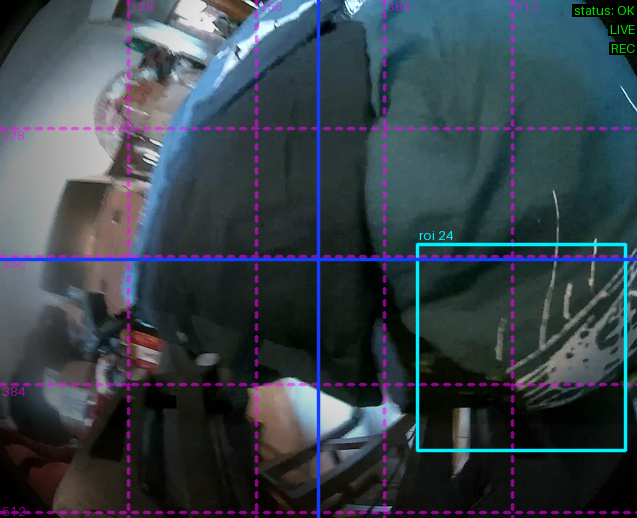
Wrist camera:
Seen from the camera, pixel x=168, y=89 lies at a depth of 145.6 cm.
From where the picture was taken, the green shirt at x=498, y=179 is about 6.5 cm away.
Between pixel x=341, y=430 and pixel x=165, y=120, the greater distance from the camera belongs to pixel x=165, y=120.
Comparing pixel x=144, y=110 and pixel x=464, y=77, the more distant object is pixel x=144, y=110.
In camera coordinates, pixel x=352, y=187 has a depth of 10.8 cm.
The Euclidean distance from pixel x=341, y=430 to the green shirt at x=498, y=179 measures 62.9 cm.
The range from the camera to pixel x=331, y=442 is 41.8 cm.
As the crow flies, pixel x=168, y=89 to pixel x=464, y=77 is 231.8 cm.
